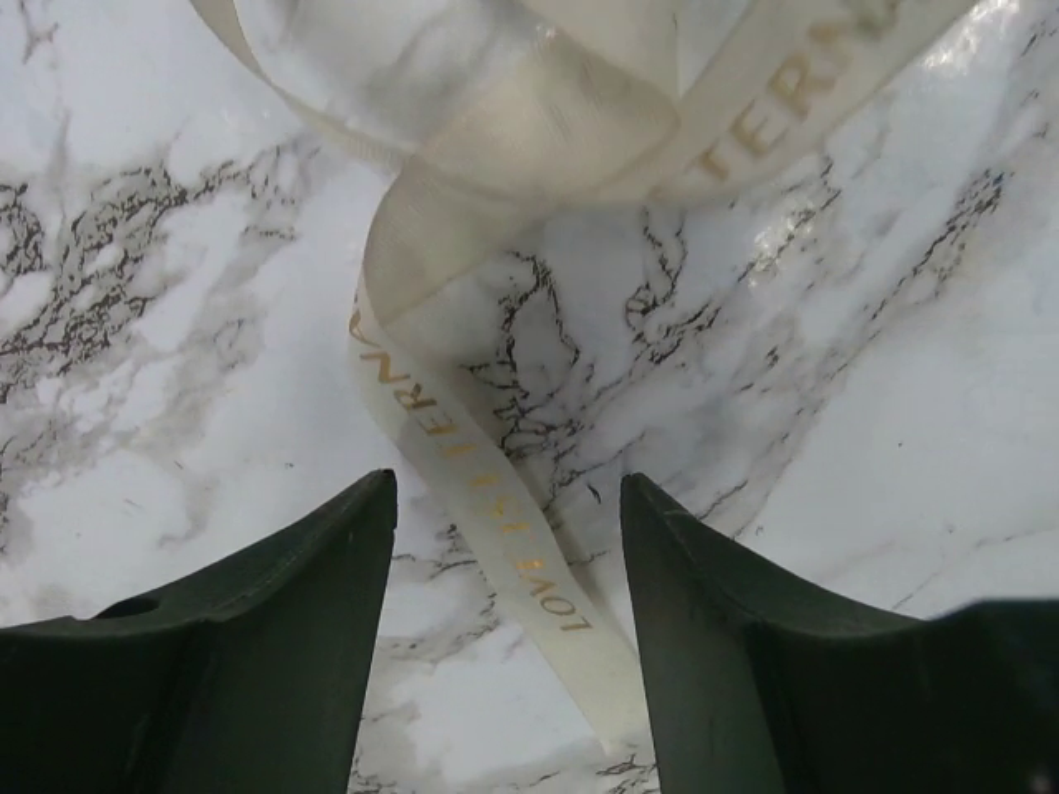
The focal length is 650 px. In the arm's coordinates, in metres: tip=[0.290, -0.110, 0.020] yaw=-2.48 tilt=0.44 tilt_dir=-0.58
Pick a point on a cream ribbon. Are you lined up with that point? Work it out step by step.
Cream ribbon: pixel (589, 124)
Going straight down, the gripper lands at: (512, 469)
Offset right in the image ≈ 0.016 m
Offset up in the image ≈ 0.076 m
Image right, in the arm's axes = (cos(yaw), sin(yaw)) = (cos(-2.48), sin(-2.48)) = (-0.789, -0.614)
Image up, in the arm's axes = (-sin(yaw), cos(yaw)) = (0.614, -0.789)
Move = offset right * image right + offset up * image up = 0.016 * (-0.789, -0.614) + 0.076 * (0.614, -0.789) = (0.034, -0.070) m
New position = tip + move = (0.290, -0.110) + (0.034, -0.070) = (0.324, -0.180) m
Length of the move = sqrt(0.034^2 + (-0.070)^2) = 0.078 m
Lined up (within 0.02 m)? 0.078 >= 0.02, so no
